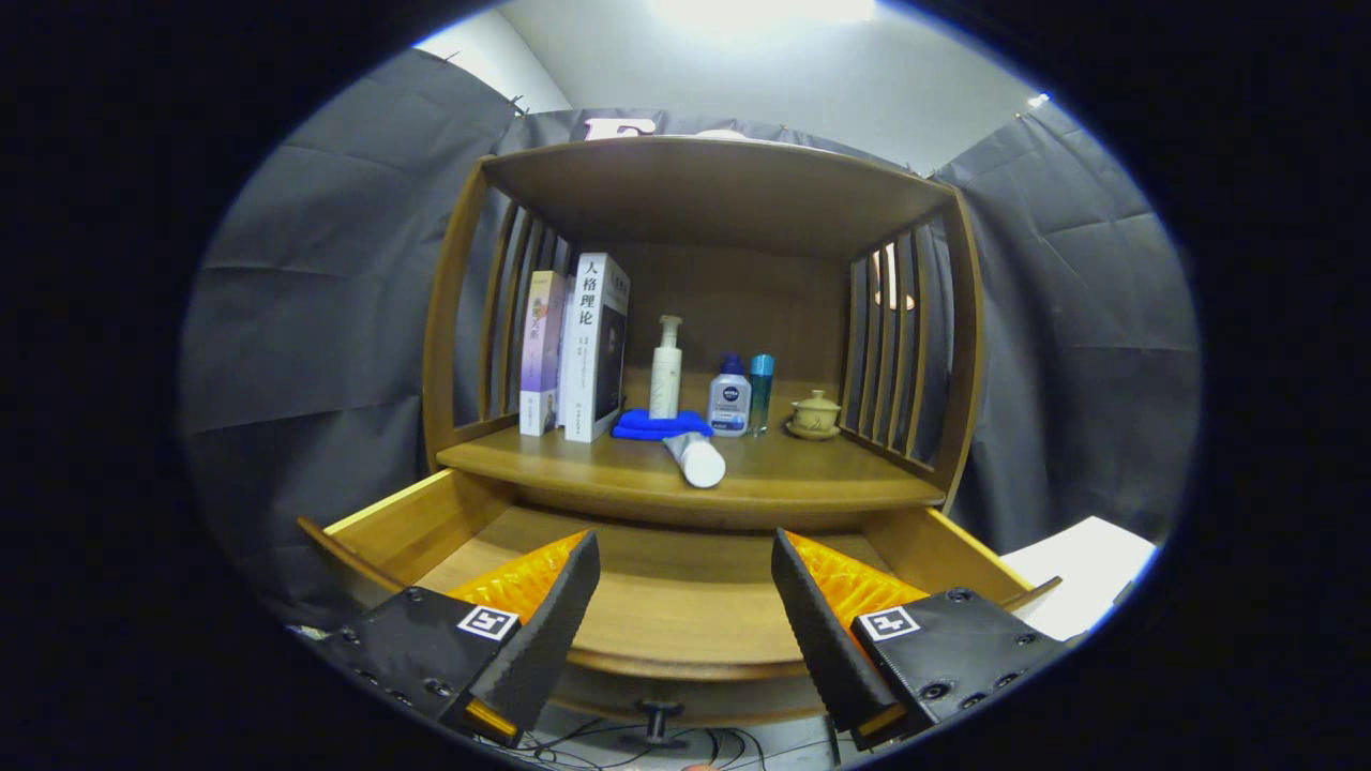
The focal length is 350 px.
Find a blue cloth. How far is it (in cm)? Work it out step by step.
Position in the image: (635, 426)
Edge pixels: (616, 424), (709, 426)
Span in the image = sqrt((709 - 616)^2 + (426 - 424)^2) = 93 px
True span ≈ 12.8 cm
Depth = focal length * true span / span in the image = 350 * 12.8 / 93 = 48.2 cm
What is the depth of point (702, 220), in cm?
48.3
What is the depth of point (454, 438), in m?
0.327
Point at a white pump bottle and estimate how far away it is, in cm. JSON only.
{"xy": [664, 394], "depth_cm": 52.4}
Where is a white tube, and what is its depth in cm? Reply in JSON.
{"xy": [692, 451], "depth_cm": 30.9}
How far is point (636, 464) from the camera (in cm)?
35.8
